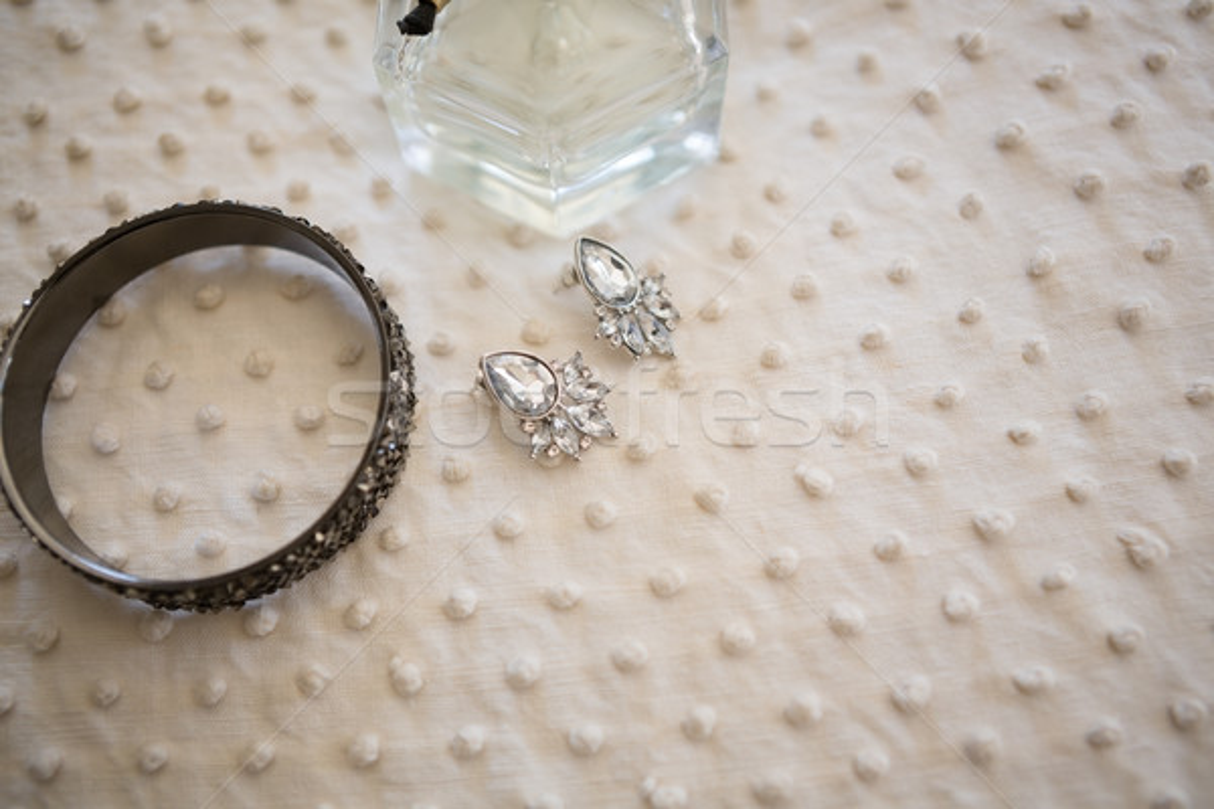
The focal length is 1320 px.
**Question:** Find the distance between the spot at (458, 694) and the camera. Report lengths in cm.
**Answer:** 22.6 cm.

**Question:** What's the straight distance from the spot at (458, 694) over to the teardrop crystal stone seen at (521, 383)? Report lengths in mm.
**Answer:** 55 mm.

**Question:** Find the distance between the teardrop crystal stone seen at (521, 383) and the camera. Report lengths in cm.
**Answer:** 23.5 cm.

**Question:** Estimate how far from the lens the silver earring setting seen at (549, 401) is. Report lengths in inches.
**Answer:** 9.2 in.

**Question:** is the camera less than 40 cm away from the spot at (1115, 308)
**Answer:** Yes.

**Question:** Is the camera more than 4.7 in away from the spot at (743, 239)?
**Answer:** Yes.

